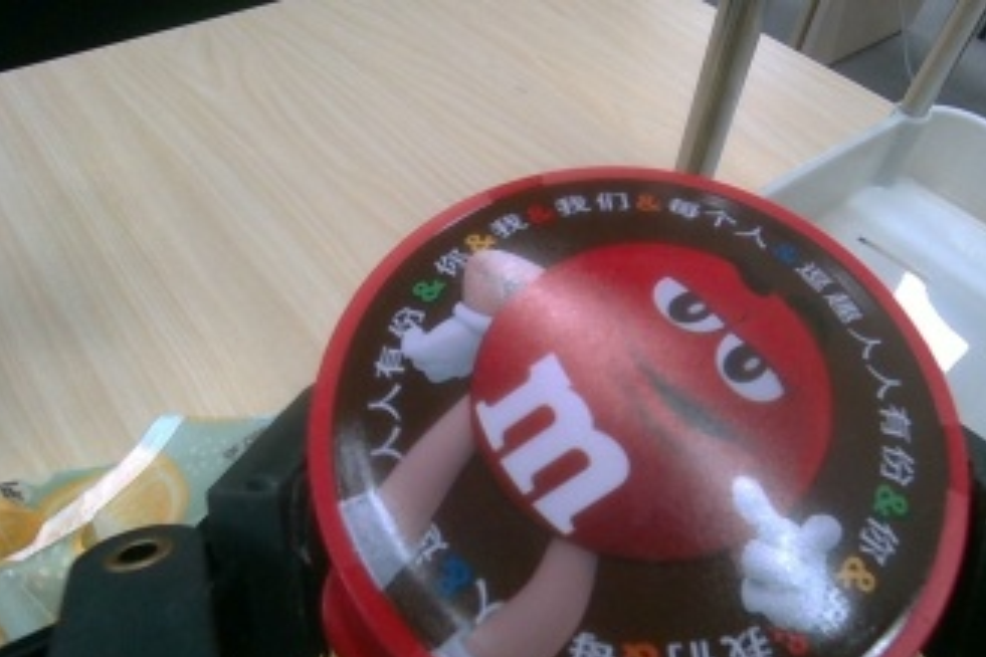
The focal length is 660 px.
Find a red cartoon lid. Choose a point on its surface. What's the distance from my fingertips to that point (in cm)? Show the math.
Where the fingertips would meet: at (590, 399), depth ≈ 11.2 cm
Red cartoon lid: at (640, 453), depth ≈ 6.9 cm
Ahead = object depth - fingertip depth = 6.9 - 11.2 = -4.3 cm
Right of the fingertips ≈ 0.2 cm
Down from the fingertips ≈ 0.3 cm
Straight-line distance = sqrt(ahead^2 + right^2 + down^2) = sqrt((-4.3)^2 + 0.2^2 + 0.3^2) = 4.3 cm
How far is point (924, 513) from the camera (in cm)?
6.8
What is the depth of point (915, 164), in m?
0.319
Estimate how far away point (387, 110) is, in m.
0.394
